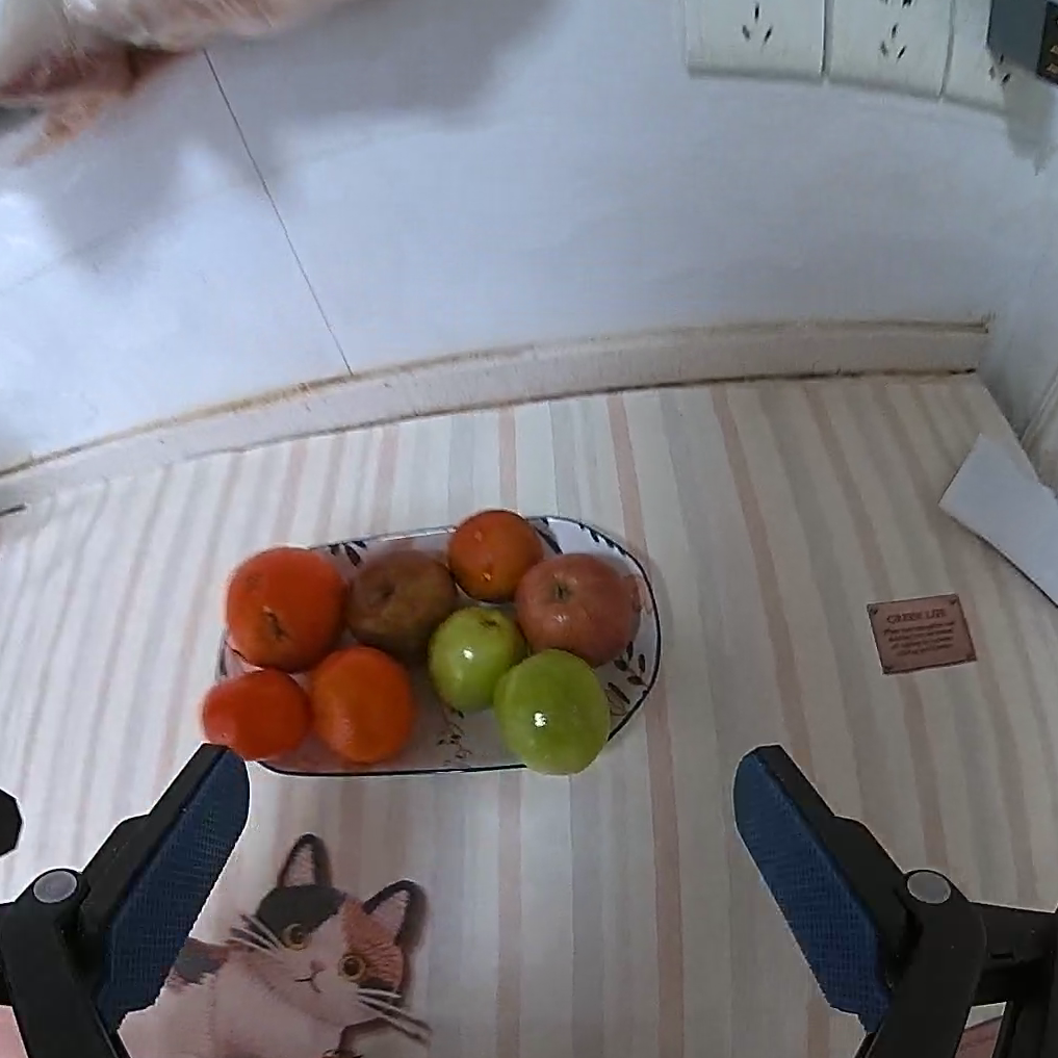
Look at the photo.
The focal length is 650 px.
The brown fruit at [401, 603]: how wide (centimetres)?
Best guess: 5.8 centimetres.
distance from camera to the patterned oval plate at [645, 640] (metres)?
I'd say 0.351 metres.
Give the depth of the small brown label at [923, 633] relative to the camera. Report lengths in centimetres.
About 33.8 centimetres.
